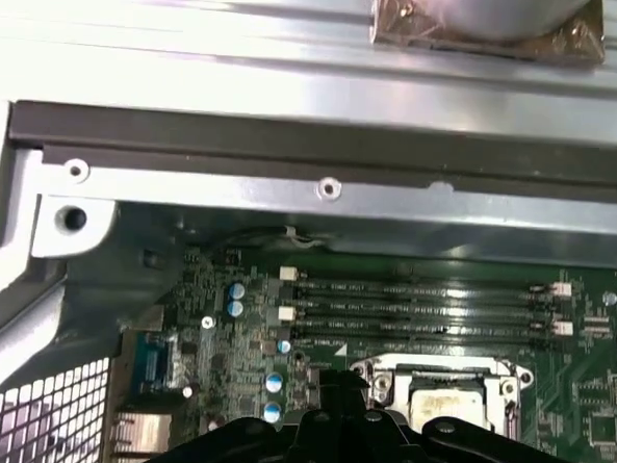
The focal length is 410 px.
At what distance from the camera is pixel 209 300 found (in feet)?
0.74

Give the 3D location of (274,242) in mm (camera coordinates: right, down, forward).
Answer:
(-18, 6, 214)

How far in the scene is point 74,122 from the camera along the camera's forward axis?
0.08 m

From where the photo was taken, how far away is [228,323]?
0.733ft

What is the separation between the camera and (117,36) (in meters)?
0.26

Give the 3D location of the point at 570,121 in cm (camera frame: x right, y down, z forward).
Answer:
(17.8, -7.5, 27.5)

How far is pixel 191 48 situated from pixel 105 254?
0.651 feet

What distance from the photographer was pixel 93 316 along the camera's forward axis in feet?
0.40

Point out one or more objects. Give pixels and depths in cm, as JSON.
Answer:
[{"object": "green board", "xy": [224, 341], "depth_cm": 22.2}, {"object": "cpu cover", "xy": [431, 368], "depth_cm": 22.2}]

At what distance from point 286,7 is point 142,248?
0.21m

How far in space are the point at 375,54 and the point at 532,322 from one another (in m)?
0.19

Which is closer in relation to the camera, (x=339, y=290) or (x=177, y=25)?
(x=339, y=290)

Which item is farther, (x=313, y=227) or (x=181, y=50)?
(x=181, y=50)

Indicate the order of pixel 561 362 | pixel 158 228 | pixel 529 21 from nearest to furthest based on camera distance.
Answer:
pixel 158 228, pixel 561 362, pixel 529 21

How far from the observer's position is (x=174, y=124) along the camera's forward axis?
83 millimetres

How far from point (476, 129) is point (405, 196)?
0.22 meters

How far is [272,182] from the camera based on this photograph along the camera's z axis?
0.271 ft

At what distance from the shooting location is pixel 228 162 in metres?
0.08
